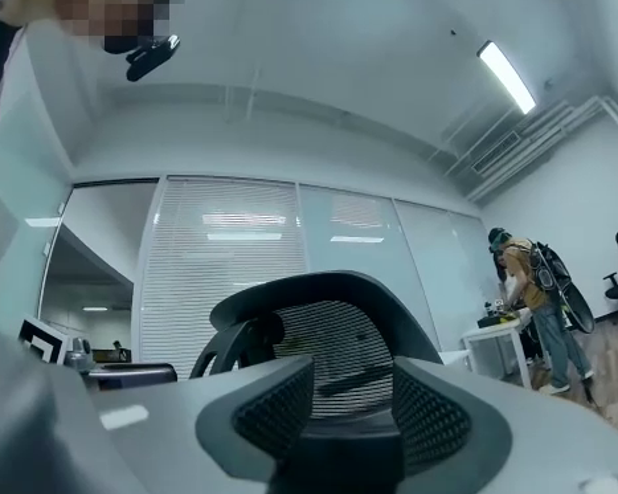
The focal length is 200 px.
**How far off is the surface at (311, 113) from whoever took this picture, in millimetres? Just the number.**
2269

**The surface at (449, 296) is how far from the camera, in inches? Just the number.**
65.5

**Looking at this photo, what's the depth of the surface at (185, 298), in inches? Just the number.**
45.0

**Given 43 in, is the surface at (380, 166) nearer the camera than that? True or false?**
False.

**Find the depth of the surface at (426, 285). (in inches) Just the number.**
64.6

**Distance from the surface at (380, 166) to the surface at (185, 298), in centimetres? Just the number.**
233.7

